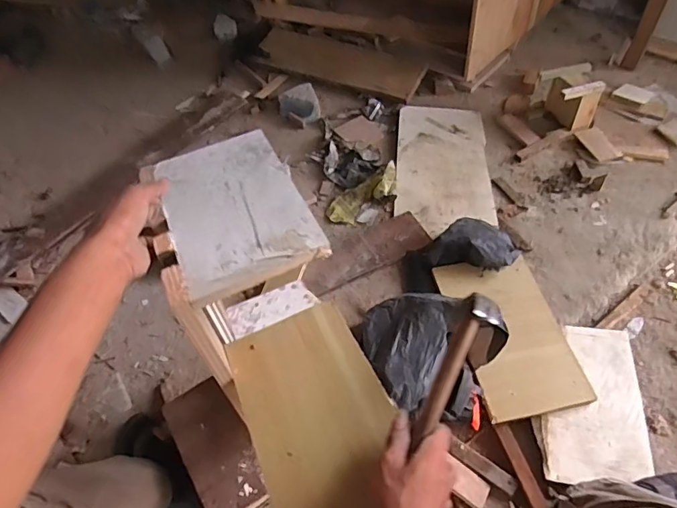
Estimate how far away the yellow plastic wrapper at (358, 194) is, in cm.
135.0
